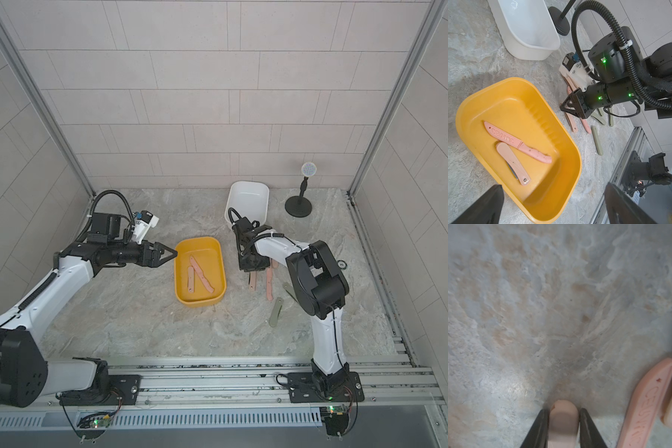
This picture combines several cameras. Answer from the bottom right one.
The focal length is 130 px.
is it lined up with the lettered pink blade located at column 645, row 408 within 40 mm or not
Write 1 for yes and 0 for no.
0
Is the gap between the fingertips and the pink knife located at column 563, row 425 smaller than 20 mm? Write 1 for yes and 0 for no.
1
